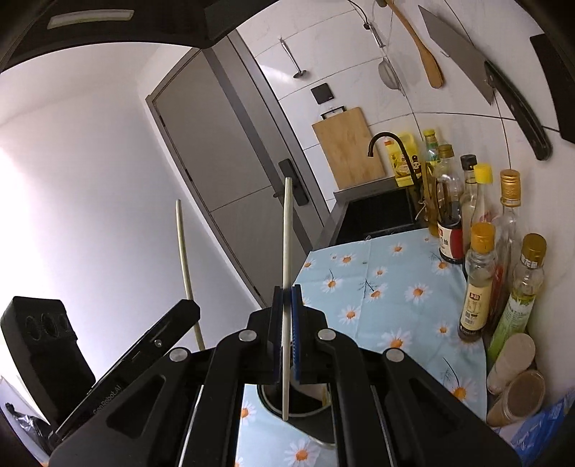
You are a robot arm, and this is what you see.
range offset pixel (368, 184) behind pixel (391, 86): 373 millimetres
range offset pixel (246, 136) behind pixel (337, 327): 746 millimetres
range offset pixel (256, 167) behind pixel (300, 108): 297 millimetres
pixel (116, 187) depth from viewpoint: 1091 millimetres
